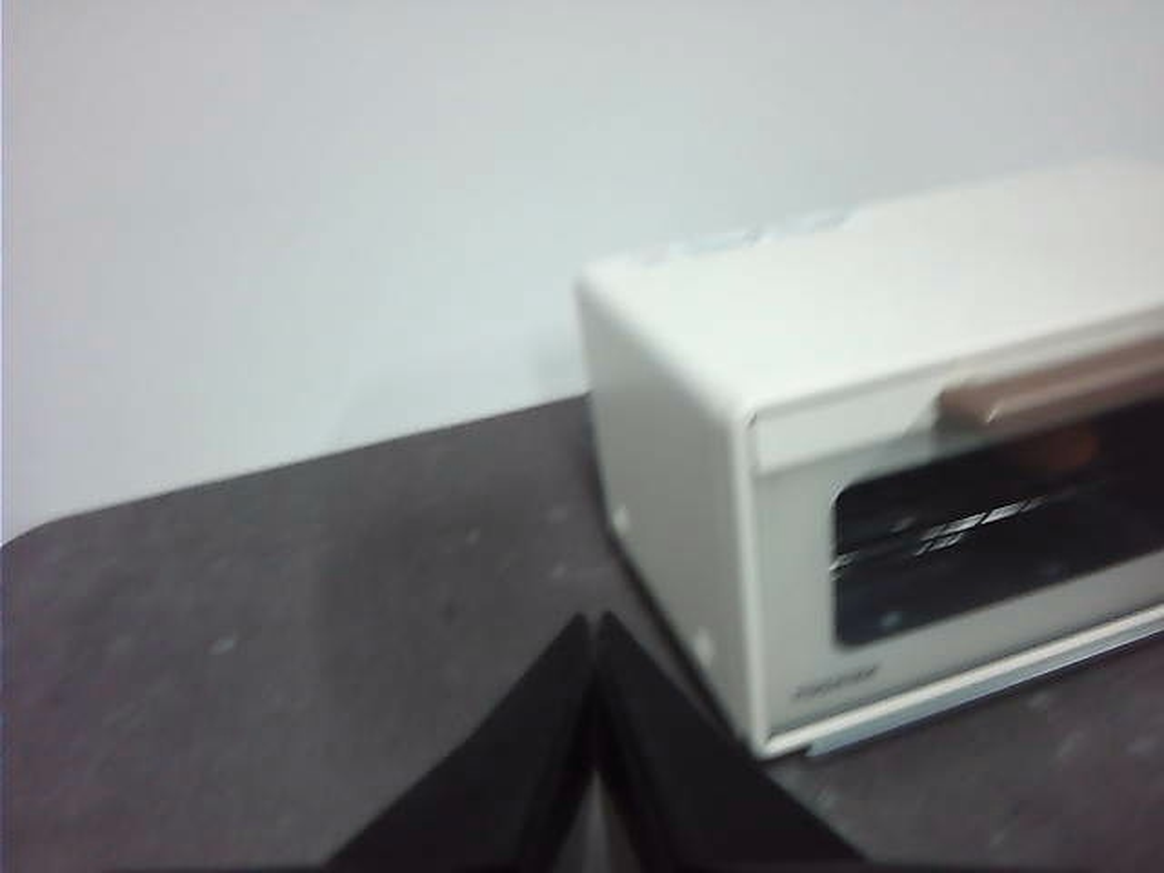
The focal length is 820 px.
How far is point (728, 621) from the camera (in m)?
0.341
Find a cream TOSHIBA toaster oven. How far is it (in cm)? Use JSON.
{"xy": [692, 437], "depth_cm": 32.2}
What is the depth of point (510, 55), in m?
0.641
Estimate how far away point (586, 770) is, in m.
0.107
